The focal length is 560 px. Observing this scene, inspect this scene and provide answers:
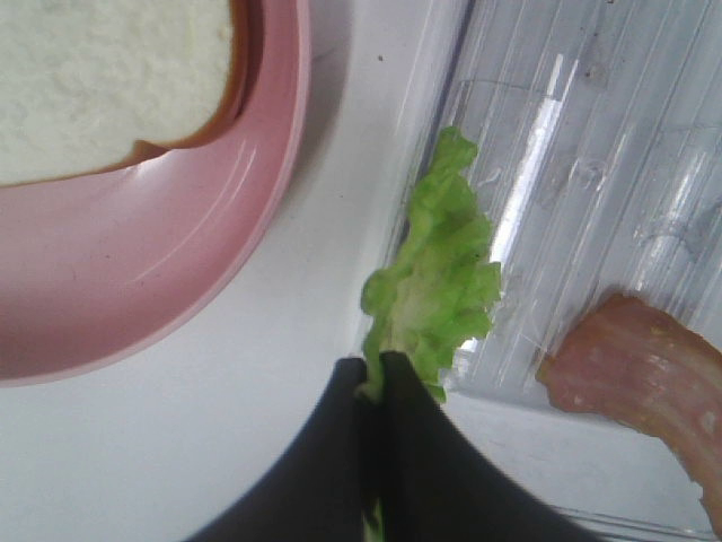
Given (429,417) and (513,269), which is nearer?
(429,417)

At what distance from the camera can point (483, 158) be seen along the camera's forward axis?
18.7cm

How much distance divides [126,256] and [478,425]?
0.475 ft

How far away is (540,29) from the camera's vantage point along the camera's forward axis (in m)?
0.17

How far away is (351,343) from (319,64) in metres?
0.10

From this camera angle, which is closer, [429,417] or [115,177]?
[429,417]

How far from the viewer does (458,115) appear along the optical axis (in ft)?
0.60

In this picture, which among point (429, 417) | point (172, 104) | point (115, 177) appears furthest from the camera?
point (115, 177)

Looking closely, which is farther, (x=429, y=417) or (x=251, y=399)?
(x=251, y=399)

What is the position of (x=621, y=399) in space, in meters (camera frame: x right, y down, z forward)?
(0.095, 0.054, 0.208)

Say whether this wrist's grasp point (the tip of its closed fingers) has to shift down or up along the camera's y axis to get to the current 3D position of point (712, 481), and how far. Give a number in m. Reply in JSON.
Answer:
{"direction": "down", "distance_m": 0.045}

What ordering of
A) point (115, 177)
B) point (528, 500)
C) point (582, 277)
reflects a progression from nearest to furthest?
point (528, 500)
point (115, 177)
point (582, 277)

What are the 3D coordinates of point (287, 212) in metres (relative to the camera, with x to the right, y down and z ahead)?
(-0.025, -0.013, 0.191)

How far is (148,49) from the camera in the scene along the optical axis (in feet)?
0.49

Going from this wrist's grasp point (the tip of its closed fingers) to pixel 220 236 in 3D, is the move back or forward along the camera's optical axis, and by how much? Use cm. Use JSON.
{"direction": "forward", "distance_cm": 5.6}

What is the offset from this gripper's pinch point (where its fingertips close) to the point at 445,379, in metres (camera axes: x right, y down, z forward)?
(0.032, 0.018, 0.095)

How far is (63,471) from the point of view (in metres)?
0.22

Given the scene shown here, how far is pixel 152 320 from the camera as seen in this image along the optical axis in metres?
0.18

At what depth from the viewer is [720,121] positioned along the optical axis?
0.607 ft

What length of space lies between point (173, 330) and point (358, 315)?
0.07m

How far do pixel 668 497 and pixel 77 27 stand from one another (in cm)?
27.2

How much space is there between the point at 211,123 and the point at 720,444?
0.19m

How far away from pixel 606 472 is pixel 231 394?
0.15 m

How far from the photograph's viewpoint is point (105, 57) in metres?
0.15

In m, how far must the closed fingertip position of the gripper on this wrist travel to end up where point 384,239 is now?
0.08

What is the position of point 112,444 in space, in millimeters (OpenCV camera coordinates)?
(-97, 75, 221)

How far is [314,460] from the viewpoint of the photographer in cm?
8.0
